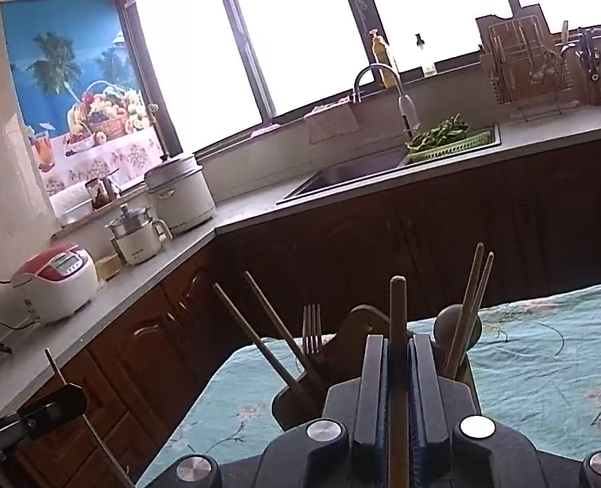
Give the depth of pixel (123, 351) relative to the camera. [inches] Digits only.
42.6

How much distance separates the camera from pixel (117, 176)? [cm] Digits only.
191.1

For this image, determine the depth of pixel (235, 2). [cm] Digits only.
179.3

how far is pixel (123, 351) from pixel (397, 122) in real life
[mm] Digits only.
1253

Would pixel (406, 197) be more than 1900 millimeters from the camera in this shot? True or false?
False.

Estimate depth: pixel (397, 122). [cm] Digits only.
156.5

